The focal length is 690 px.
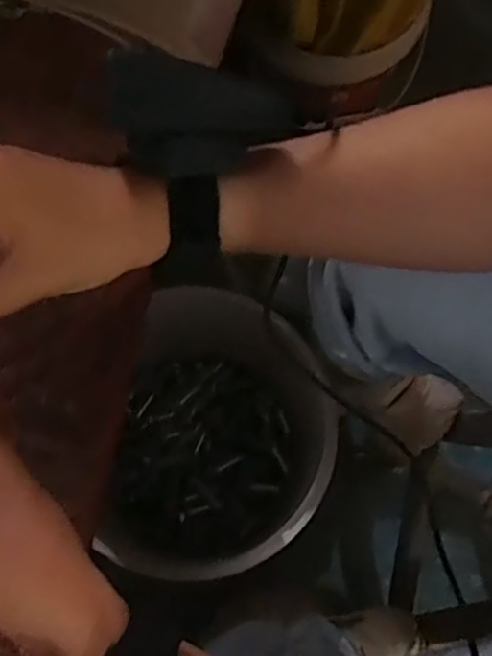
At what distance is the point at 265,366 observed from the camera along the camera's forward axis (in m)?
0.788

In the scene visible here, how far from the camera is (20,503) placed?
0.865ft

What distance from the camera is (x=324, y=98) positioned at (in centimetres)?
85.2

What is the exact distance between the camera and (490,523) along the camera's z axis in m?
0.833

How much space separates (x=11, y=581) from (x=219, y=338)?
54.6 centimetres

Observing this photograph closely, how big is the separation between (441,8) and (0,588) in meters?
0.960

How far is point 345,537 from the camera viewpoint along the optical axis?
0.823 metres

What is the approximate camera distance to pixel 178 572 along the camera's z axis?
1.903 feet

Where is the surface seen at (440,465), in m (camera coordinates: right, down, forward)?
(0.231, 0.172, 0.846)

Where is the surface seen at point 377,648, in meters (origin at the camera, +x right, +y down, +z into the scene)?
(0.123, 0.311, 0.648)

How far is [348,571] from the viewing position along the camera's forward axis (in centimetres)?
81.3

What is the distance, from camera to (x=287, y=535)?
23.29 inches

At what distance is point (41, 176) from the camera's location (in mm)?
258

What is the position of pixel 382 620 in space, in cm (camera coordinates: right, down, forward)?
(13.3, 29.6, 68.0)
